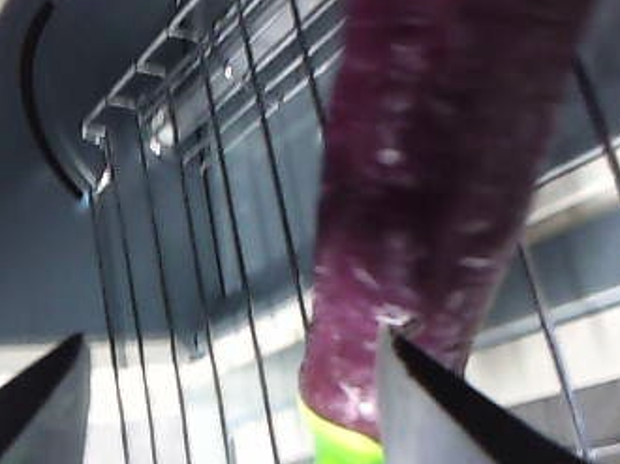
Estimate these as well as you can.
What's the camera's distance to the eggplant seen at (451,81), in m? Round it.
0.14

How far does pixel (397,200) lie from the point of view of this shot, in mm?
147

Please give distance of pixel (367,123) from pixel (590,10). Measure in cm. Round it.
4

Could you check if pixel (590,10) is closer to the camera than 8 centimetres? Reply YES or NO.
NO.

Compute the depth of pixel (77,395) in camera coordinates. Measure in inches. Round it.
4

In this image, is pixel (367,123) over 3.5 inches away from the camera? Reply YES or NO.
YES.

